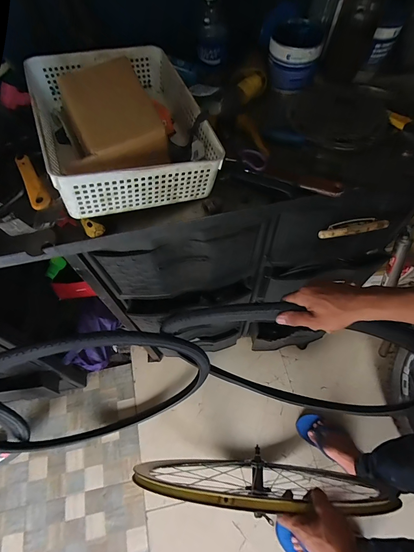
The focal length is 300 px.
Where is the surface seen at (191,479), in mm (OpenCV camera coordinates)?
(-40, 527, 773)

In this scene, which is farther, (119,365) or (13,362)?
(119,365)

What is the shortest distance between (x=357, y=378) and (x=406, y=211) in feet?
2.480

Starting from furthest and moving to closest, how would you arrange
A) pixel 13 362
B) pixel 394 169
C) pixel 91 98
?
pixel 13 362
pixel 394 169
pixel 91 98

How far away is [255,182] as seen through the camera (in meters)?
0.480

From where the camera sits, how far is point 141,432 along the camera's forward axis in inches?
42.82

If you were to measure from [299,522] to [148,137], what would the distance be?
61.9 cm

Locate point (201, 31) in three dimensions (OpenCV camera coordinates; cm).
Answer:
(-1.0, -46.1, 56.3)

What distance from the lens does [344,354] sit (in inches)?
45.98

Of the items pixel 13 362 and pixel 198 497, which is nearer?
pixel 198 497

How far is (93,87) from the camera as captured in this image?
1.426ft

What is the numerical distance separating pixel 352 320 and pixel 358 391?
2.815 feet

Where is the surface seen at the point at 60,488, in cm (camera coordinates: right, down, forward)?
(-50.2, 72.6, 102.3)

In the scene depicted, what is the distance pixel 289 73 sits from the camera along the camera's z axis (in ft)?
1.912

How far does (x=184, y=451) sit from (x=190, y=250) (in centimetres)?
84.6

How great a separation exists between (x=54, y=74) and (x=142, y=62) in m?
0.162

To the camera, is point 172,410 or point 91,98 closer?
point 91,98

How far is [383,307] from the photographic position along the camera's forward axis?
408 millimetres

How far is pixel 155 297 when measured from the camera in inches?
27.33

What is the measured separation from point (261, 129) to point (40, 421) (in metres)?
1.250

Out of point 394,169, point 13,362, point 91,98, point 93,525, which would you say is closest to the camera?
point 91,98

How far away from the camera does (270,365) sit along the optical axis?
1186 mm

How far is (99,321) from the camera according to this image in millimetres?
1032
